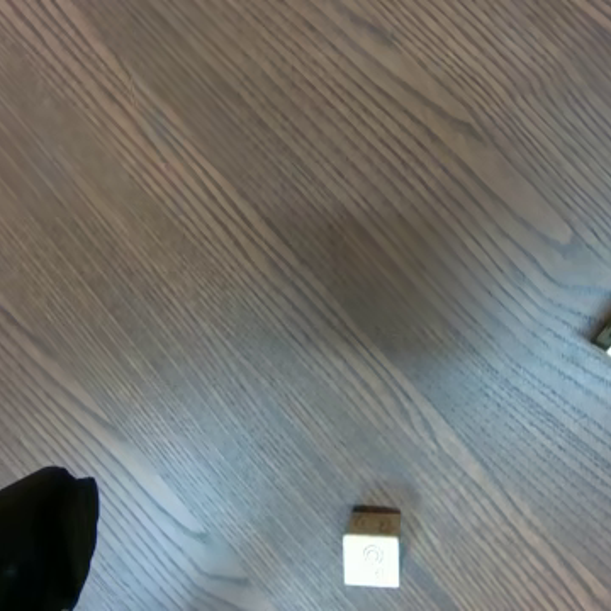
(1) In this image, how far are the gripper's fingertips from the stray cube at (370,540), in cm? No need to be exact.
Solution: 23 cm.
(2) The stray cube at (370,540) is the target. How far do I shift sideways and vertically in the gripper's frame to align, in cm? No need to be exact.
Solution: Right 1 cm, down 18 cm.
